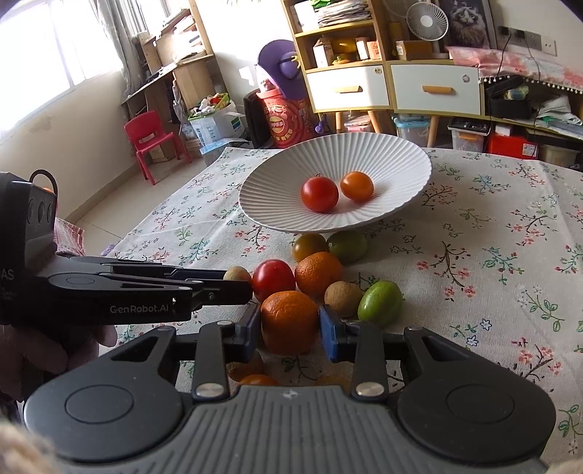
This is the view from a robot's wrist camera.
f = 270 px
Compute the depth of the spot at pixel (x=449, y=174) in camera coordinates. Answer: Maybe 284 millimetres.
The spot at pixel (x=346, y=177) from the spot at pixel (x=461, y=146), distance? Answer: roughly 1002 millimetres
How far away from the viewer does the spot at pixel (x=333, y=104) sit? Answer: Approximately 1093 millimetres.
What's the front-to-back distance from the spot at pixel (x=342, y=377) to the spot at pixel (x=461, y=146), relative to the camera? Answer: My estimate is 778 millimetres.
which one closer to camera, the spot at pixel (x=266, y=352) or the spot at pixel (x=346, y=177)? Answer: Should be the spot at pixel (x=266, y=352).
